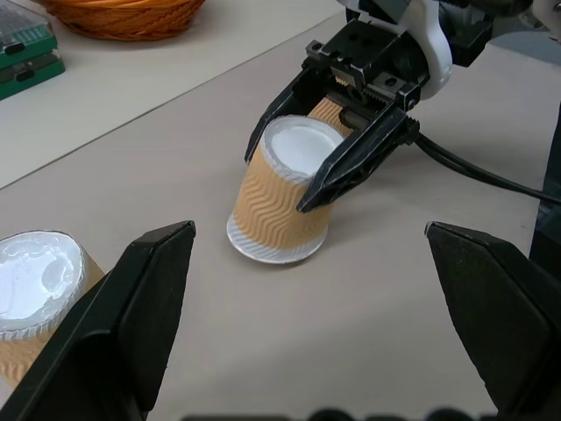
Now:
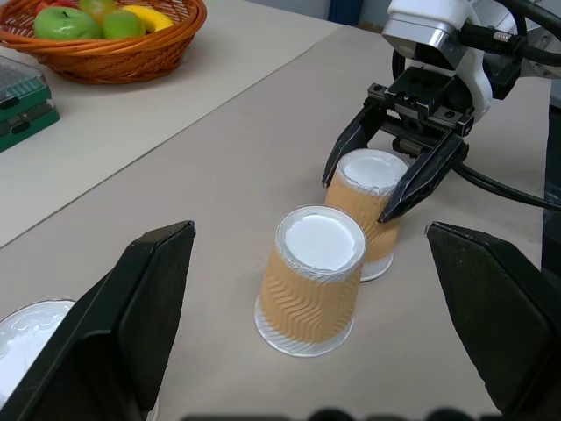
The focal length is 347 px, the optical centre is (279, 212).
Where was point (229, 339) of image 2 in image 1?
[214, 293]
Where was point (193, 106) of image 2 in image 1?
[199, 69]
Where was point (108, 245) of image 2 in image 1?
[104, 195]
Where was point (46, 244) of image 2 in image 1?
[44, 189]
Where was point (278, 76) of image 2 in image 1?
[288, 47]
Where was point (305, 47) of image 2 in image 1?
[319, 20]
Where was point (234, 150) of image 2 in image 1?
[236, 115]
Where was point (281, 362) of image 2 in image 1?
[262, 318]
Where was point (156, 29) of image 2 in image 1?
out of view
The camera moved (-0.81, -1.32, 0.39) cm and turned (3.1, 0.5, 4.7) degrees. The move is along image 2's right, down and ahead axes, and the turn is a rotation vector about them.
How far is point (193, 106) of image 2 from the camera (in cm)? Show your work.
Same point in image 1: (199, 69)
Lens distortion: small
Corrected for the turn = (199, 69) rotated by (-3.1, -0.5, -4.7) degrees = (187, 97)
Parallax in y = 97 - 106 = -9 px, too small to triangulate
Estimated depth ≈ 42.9 cm
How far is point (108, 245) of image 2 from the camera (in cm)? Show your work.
Same point in image 1: (104, 195)
Lens distortion: small
Corrected for the turn = (104, 195) rotated by (-3.1, -0.5, -4.7) degrees = (100, 228)
Parallax in y = 228 - 245 = -17 px
Pixels from centre = 228 - 212 = 16 px
Depth = (focal length * move down - pixels from centre * move ahead) / parallax = (347 * (-1.32) - 16 * 0.39) / (-17) = (-458.04 - 6.24) / (-17) = -464.28 / (-17) = 27.3 cm
